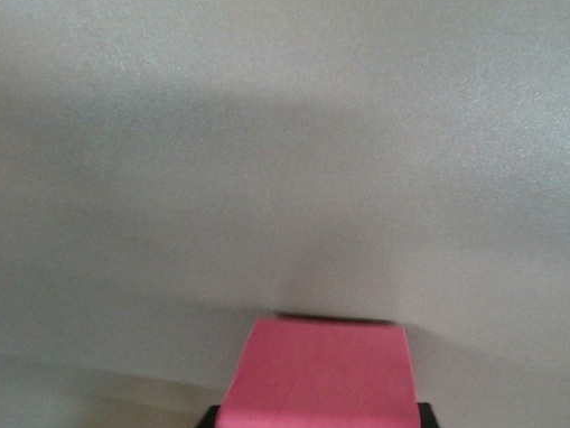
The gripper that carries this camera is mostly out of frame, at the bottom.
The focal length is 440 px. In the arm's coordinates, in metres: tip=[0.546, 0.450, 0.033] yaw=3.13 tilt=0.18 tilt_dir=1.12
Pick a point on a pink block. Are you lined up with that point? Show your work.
Pink block: at (321, 407)
Going straight down, the gripper lands at: (320, 420)
Gap right in the image: about 0.005 m
Gap up in the image: about 0.022 m
Image right, in the arm's axes = (cos(yaw), sin(yaw)) = (cos(3.13), sin(3.13)) = (-1.000, 0.012)
Image up, in the arm's axes = (-sin(yaw), cos(yaw)) = (-0.012, -1.000)
Move = gap right * image right + gap up * image up = 0.005 * (-1.000, 0.012) + 0.022 * (-0.012, -1.000) = (-0.005, -0.022) m
New position = tip + move = (0.546, 0.450) + (-0.005, -0.022) = (0.541, 0.428) m
Distance to move = sqrt((-0.005)^2 + (-0.022)^2) = 0.023 m
Lined up (within 0.02 m)? 0.023 >= 0.02, so no
